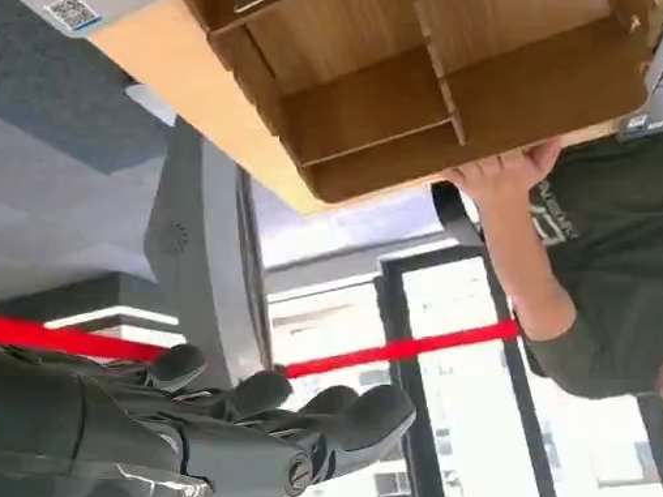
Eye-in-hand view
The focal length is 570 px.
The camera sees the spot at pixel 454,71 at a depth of 35.9 centimeters.
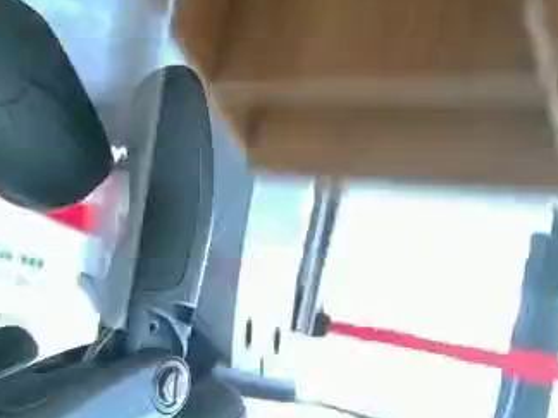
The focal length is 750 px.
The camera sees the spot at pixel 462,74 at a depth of 19.5 centimeters.
